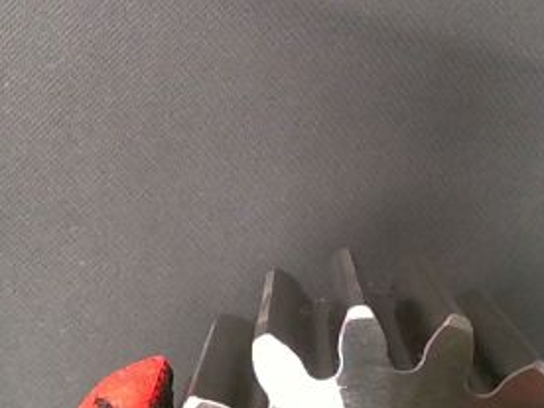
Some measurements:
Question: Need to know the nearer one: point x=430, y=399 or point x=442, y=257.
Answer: point x=430, y=399

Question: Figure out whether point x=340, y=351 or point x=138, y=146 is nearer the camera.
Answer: point x=340, y=351

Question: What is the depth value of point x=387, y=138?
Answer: 144 mm

